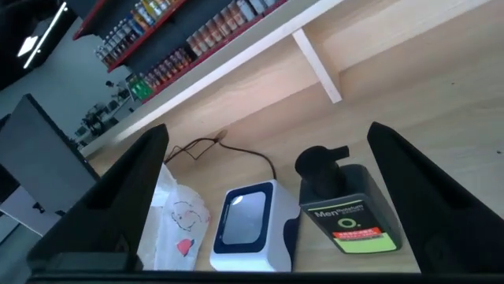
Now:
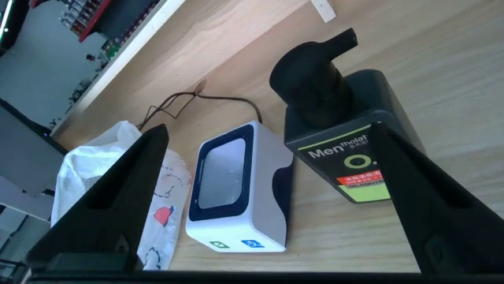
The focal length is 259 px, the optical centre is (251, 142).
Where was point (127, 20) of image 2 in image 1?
[154, 59]
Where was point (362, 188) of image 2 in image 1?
[350, 242]
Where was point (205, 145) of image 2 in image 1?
[230, 193]
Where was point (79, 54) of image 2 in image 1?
[101, 81]
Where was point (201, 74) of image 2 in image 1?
[223, 124]
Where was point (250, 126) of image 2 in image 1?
[271, 184]
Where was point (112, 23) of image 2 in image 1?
[140, 60]
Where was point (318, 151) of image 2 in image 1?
[321, 213]
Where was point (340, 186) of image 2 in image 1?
[335, 239]
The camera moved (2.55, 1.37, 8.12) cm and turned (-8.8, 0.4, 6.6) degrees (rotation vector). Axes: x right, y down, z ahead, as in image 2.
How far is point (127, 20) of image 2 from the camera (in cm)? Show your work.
Same point in image 1: (154, 59)
Lens distortion: small
Corrected for the turn = (154, 59) rotated by (8.8, -0.4, -6.6) degrees = (134, 25)
Shift in x = 134 − 127 = 7 px, too small to triangulate
Depth ≈ 209.1 cm
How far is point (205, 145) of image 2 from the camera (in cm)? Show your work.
Same point in image 1: (230, 193)
Lens distortion: small
Corrected for the turn = (230, 193) rotated by (8.8, -0.4, -6.6) degrees = (232, 155)
Shift in x = 232 − 205 = 27 px
Pixels from centre = 232 − 251 = -19 px
Depth = (focal length × move right − pixels from centre × move ahead) ÷ shift = (259 × 2.55 − (-19) × 8.12) ÷ 27 = (660.45 − (-154.28)) ÷ 27 = 814.73 ÷ 27 = 30.2 cm
